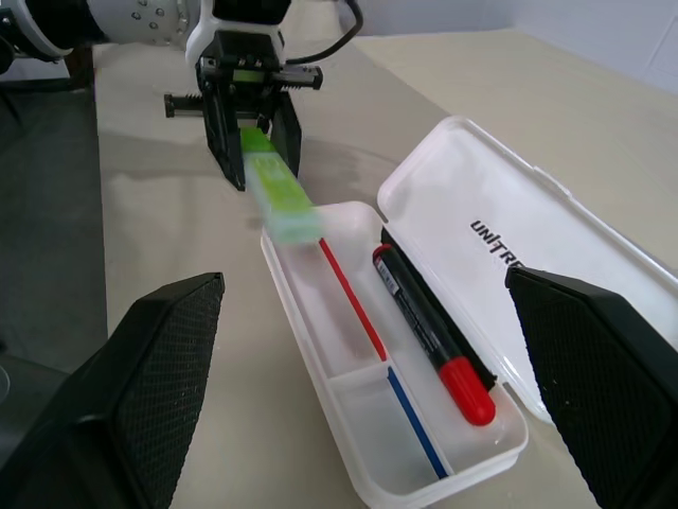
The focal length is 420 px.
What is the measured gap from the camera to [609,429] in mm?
65

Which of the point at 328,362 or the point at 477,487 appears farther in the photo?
the point at 328,362

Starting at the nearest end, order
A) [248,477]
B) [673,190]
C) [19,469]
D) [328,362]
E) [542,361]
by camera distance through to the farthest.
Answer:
[19,469] < [542,361] < [248,477] < [328,362] < [673,190]

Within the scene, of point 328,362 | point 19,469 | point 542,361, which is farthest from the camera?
point 328,362

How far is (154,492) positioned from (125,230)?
0.973 ft

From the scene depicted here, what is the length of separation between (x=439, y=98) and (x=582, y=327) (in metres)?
0.560

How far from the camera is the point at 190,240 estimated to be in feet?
1.047

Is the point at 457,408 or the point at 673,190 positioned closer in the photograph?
the point at 457,408

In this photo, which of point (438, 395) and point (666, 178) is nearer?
point (438, 395)

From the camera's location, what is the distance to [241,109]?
29.2 cm

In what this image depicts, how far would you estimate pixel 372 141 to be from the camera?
1.506 feet

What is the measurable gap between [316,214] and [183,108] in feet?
0.497

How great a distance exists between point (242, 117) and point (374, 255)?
0.136 meters

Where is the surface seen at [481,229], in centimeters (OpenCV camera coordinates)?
(9.6, -1.5, 26.9)

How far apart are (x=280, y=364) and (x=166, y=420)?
0.584 feet

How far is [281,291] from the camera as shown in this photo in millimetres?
277

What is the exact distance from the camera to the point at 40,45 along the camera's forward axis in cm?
32.7

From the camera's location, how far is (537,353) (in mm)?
88

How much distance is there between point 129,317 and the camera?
0.235ft

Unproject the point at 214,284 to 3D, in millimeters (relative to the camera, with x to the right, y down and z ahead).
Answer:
(-27, 7, 97)

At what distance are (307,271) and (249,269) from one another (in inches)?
1.64

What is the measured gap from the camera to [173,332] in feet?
0.238

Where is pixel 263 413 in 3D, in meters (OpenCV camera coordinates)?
(-0.036, 0.084, 0.219)
